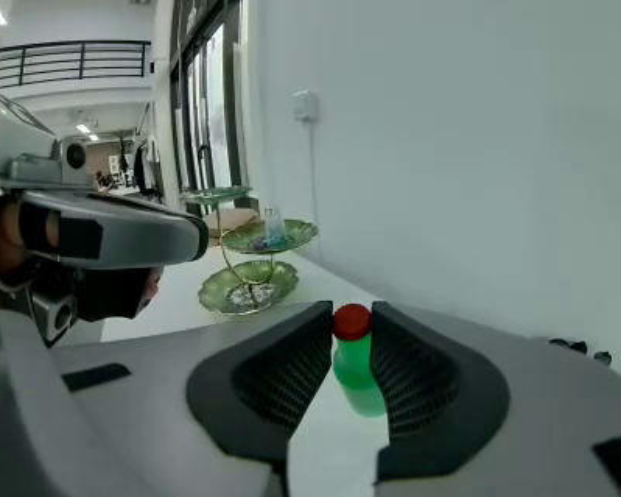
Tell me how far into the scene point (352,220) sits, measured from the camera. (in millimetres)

710 mm.

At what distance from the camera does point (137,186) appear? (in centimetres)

The depth is 350.7 cm.

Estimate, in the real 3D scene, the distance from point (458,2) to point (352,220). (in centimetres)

roughly 63.9 cm

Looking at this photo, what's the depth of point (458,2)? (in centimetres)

25.1 cm or so.

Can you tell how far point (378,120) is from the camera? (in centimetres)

That's 51.8 cm.

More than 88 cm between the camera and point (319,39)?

No.

